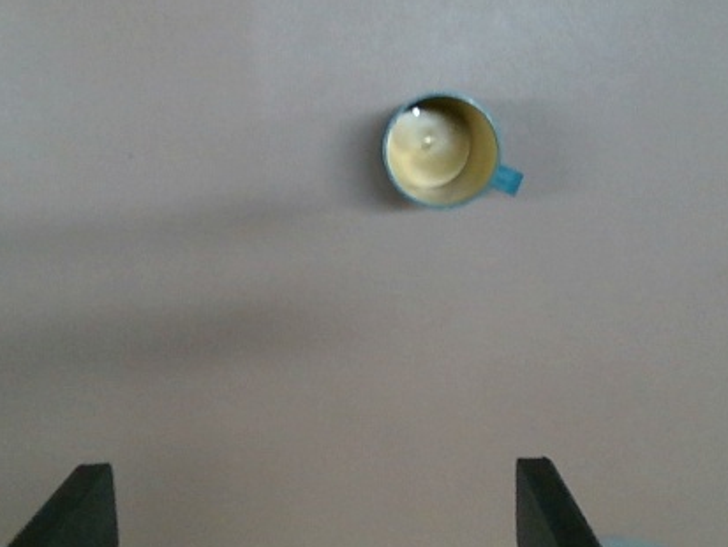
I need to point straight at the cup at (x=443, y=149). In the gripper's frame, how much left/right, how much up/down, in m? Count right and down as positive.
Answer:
0.081, -0.072
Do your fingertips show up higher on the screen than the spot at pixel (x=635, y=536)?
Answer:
yes
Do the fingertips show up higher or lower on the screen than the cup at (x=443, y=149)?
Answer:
lower
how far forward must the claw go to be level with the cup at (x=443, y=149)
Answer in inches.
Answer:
16.4
